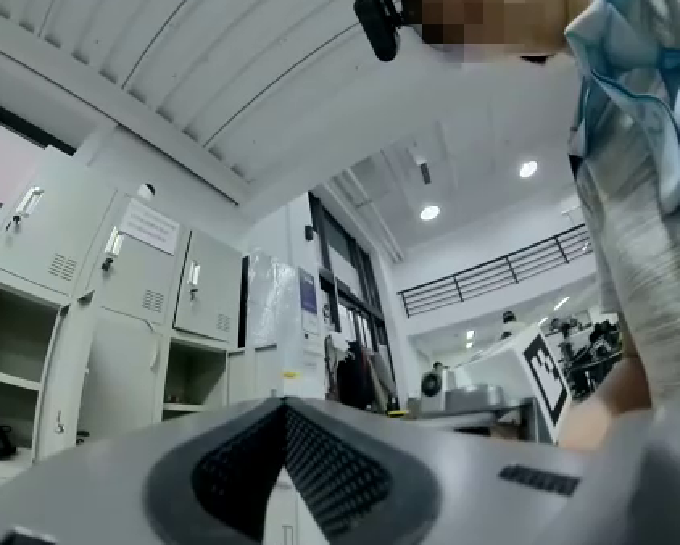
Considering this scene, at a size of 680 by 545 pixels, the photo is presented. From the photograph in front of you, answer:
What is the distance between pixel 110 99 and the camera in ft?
3.013

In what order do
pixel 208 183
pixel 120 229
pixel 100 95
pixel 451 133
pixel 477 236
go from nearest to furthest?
pixel 120 229, pixel 100 95, pixel 208 183, pixel 451 133, pixel 477 236

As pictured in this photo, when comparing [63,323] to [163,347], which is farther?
[163,347]

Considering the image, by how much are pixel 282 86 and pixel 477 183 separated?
5.271 m

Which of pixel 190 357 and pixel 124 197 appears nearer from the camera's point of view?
pixel 124 197

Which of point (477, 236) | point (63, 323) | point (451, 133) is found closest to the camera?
point (63, 323)

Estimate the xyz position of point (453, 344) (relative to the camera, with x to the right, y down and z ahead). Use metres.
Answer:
(2.945, 1.774, 6.083)

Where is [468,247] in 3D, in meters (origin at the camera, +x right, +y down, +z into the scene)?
(3.387, -0.664, 6.378)

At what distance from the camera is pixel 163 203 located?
4.062 feet

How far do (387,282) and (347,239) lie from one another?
1.536 m

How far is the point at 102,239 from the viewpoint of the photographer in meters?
0.510

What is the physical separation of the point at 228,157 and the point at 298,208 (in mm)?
1391

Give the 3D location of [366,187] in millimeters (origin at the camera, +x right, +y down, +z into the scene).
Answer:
(594, -1772, 5116)

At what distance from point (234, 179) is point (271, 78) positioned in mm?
847

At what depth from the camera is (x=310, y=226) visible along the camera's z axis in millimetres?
3040

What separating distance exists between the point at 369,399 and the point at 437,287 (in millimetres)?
4859

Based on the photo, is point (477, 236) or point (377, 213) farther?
point (477, 236)

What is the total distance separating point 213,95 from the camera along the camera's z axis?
1.275m

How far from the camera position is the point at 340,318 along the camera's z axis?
3667mm

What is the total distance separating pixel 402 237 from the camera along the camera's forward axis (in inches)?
263.71

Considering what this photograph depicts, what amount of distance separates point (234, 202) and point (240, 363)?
1.550 m

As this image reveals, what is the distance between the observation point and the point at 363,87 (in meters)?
1.432

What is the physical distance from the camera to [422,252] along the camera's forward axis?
6.938 meters
